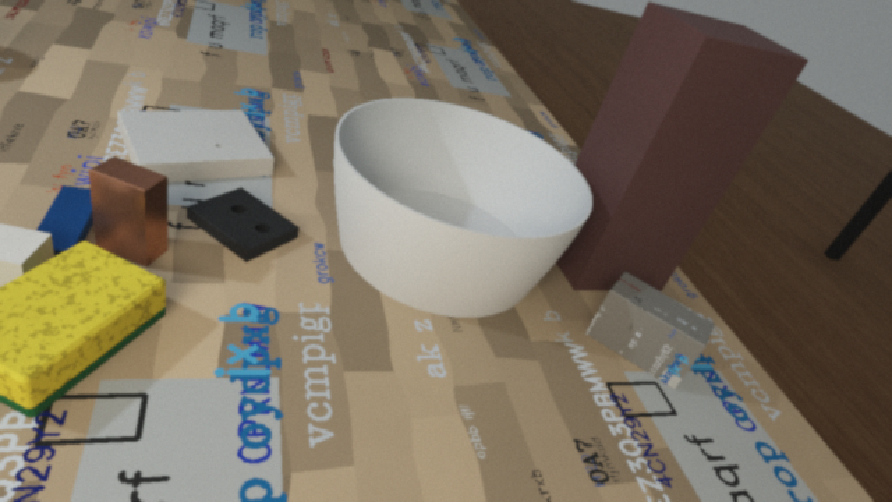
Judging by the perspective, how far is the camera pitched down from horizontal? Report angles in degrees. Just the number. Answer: 35
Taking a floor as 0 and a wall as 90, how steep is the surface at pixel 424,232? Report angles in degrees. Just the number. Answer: 83
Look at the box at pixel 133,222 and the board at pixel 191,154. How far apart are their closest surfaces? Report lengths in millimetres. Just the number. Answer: 60
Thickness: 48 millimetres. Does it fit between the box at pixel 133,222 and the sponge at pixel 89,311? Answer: nope
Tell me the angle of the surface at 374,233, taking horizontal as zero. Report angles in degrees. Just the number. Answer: 79
